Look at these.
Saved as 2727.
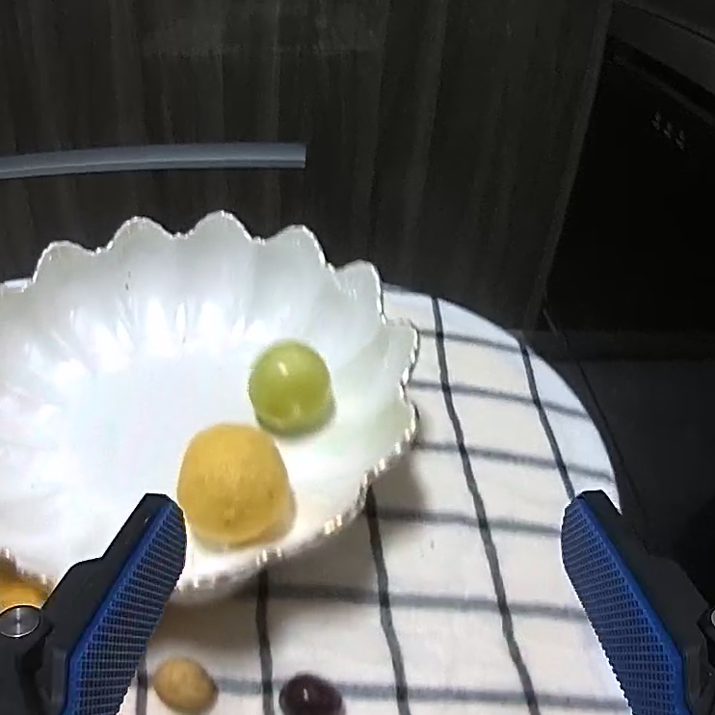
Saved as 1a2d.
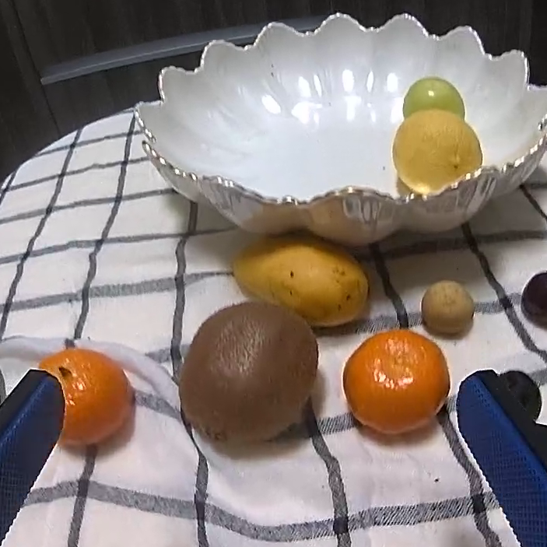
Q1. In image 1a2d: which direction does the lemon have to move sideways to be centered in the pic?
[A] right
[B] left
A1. [B] left

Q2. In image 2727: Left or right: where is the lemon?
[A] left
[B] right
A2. [A] left

